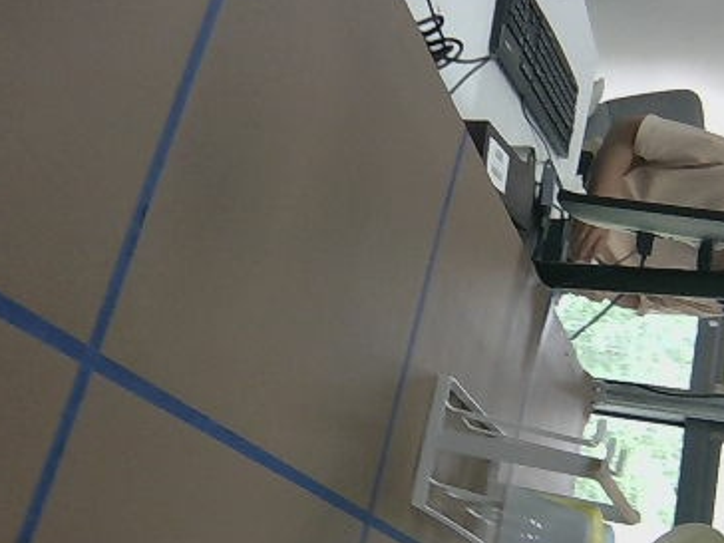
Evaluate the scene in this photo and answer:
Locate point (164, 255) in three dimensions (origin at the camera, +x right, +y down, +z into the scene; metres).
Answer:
(-0.111, -0.009, 0.521)

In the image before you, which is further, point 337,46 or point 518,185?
point 518,185

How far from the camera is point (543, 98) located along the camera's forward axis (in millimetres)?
1515

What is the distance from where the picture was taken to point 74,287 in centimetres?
46.0

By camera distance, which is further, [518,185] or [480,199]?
[518,185]

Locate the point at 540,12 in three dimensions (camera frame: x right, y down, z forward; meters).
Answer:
(0.278, -0.403, 1.456)

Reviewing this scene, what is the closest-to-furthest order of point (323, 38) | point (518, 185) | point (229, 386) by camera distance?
1. point (229, 386)
2. point (323, 38)
3. point (518, 185)

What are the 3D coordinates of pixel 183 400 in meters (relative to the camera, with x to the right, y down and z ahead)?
(-0.106, 0.077, 0.549)

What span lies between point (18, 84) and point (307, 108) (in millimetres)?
263

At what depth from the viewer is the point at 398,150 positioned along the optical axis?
2.624 feet

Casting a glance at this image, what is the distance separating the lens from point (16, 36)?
1.367ft

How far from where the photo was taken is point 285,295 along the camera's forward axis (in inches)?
25.39

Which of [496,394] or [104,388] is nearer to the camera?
[104,388]

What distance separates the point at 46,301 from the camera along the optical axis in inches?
17.49

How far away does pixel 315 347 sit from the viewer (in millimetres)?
690

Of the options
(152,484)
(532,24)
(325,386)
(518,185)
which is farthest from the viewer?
(532,24)

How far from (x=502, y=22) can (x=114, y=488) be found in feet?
3.220

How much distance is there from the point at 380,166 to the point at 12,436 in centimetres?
41.7

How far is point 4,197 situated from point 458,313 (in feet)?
2.011

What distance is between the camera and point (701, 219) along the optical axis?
111.2 cm

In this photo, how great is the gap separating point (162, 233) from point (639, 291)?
1.007 meters

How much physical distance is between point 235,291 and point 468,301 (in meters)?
0.445

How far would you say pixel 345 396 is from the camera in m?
0.740
